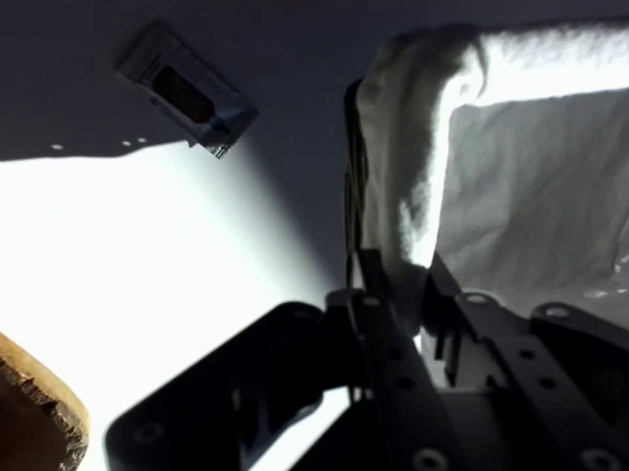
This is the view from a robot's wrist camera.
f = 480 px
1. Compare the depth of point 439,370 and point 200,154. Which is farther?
Point 200,154 is deeper.
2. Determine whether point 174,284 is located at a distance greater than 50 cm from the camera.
No
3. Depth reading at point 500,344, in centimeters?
Maybe 10.2 cm.
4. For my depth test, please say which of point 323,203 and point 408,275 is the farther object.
Point 323,203 is deeper.
